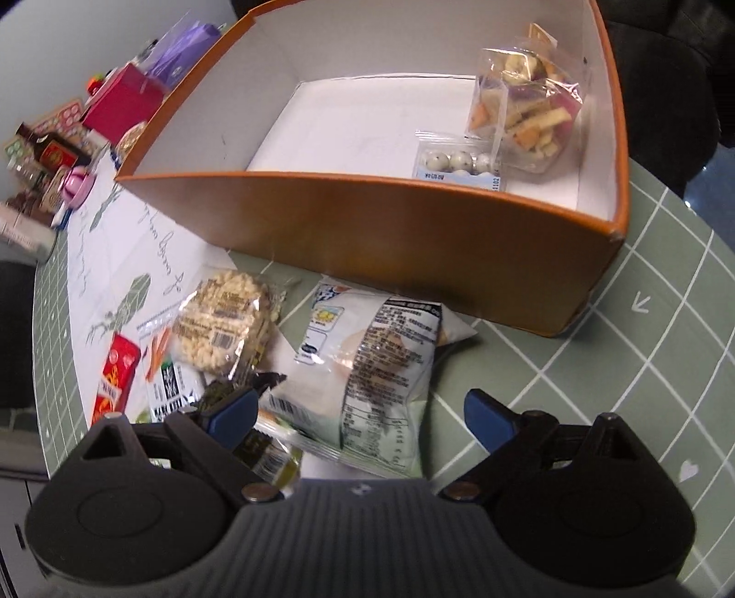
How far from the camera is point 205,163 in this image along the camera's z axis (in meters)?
0.260

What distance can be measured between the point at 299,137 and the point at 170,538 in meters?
0.322

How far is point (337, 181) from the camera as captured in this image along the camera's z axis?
104 mm

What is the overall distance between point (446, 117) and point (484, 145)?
0.065 meters

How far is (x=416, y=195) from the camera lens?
3.76 inches

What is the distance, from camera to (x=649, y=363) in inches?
5.57

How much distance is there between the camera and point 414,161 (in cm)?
23.6

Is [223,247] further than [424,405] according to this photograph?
Yes

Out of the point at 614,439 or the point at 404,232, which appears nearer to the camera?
the point at 614,439

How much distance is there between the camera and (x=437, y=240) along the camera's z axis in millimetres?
118

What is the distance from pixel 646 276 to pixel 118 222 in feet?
1.951

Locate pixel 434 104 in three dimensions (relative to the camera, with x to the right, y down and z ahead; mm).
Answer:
(61, -172, 247)

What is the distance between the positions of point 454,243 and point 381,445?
98 mm

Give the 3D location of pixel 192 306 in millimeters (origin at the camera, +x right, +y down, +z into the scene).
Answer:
(-129, -3, 240)

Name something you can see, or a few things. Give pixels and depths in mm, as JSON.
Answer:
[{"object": "white bag", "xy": [367, 368], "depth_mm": 155}]

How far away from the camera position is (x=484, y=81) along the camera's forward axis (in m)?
0.163

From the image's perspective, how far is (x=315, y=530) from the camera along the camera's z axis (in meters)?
0.046

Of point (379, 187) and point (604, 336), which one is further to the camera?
point (604, 336)
